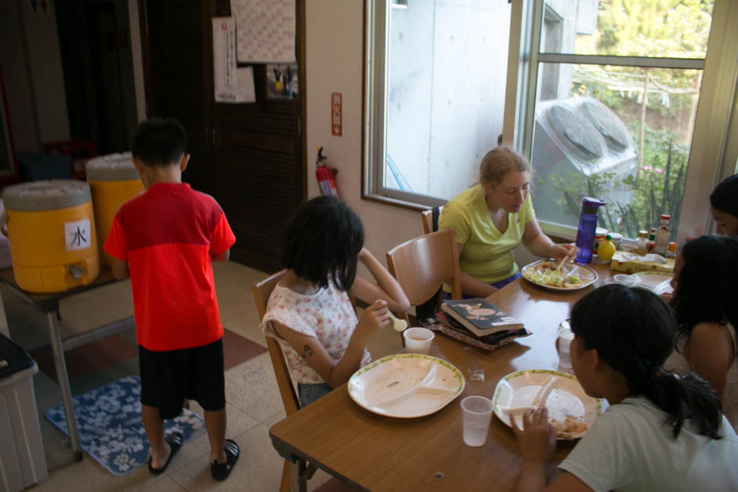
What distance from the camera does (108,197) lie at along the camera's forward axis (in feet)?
6.91

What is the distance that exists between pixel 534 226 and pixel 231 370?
1.58 m

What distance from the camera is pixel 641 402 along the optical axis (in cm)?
100

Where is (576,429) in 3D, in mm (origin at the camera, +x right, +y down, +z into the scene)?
(436, 385, 1208)

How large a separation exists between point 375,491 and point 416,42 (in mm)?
2560

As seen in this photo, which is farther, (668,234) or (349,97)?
(349,97)

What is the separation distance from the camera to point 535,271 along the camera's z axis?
7.01 feet

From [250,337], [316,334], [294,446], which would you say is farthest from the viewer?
[250,337]

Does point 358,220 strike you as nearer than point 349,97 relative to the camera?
Yes

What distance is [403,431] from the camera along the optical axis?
1221 millimetres

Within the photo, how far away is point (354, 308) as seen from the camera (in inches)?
73.7

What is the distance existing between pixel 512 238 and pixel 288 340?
1.28 meters

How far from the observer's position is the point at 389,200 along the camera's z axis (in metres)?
3.22

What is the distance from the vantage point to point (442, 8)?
2.96m

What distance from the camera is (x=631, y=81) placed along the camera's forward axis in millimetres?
2422

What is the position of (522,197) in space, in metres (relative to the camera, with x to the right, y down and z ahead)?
(0.60, -0.19, 2.24)

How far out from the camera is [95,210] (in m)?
2.15

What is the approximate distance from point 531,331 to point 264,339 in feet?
5.89

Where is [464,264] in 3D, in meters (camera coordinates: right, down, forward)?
(0.40, 0.07, 2.39)

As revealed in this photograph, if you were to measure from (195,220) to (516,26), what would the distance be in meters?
1.71

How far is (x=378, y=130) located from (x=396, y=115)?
0.13 metres

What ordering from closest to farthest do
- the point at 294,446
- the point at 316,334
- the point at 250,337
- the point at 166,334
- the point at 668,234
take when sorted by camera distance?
1. the point at 294,446
2. the point at 316,334
3. the point at 166,334
4. the point at 668,234
5. the point at 250,337

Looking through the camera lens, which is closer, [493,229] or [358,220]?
[358,220]
